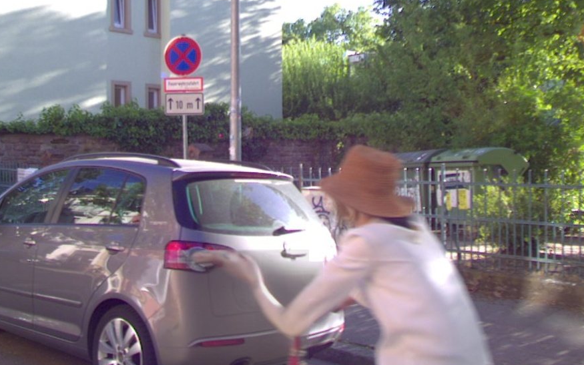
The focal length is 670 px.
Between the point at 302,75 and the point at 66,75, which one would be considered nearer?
the point at 66,75

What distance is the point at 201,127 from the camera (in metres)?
19.4

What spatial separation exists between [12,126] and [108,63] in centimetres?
631

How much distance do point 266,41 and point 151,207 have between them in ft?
75.3

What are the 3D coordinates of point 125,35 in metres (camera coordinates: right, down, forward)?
(-5.59, -4.78, 21.76)

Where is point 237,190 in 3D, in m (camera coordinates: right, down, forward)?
(-0.35, 0.05, 4.24)

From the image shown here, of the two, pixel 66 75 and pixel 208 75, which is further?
pixel 208 75

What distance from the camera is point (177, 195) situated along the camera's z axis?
4.09m

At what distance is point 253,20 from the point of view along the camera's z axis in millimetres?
25766

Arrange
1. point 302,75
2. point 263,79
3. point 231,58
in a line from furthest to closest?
point 302,75 → point 263,79 → point 231,58

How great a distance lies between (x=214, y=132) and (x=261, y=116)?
7.38 ft

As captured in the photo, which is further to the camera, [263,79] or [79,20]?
[263,79]

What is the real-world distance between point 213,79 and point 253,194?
2029 cm

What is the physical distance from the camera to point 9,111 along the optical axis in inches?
737

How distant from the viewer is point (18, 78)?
18861 mm

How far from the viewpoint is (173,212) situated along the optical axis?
3.95m

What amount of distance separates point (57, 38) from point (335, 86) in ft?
42.3

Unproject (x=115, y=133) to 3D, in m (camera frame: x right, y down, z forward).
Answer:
(-4.74, -1.28, 17.44)

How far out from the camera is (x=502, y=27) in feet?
59.6

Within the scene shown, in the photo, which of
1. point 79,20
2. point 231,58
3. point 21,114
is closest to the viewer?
point 231,58

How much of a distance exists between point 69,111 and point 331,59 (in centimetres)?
1541

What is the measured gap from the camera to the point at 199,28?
23625 mm

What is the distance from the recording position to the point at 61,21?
19.9 m
